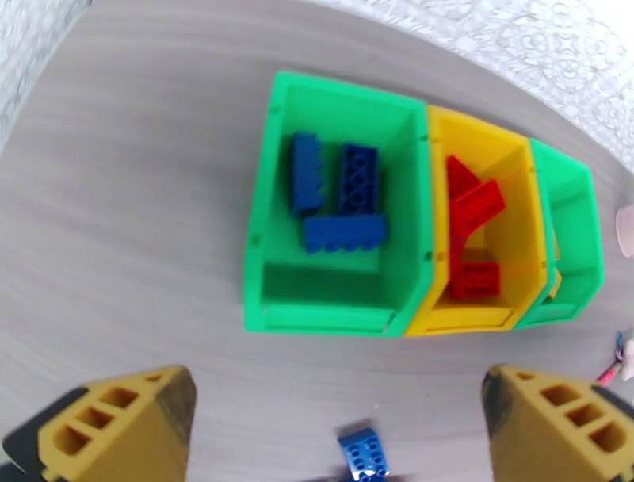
1. The bins seen at (254, 239) is how far from the camera, in m?
Approx. 0.190 meters
2. Quick one: the table seen at (120, 239) nearer the lens than the surface at (476, 396)?
Yes
3. How far away from the viewer does the surface at (339, 449) sit, in m?
Approx. 0.242 meters
4. Would you say the blurred blue brick seen at (363, 454) sits under 0.31 meters away from the camera?
Yes
5. How far does the camera sit from the surface at (499, 179), in m?
Approx. 0.303 meters
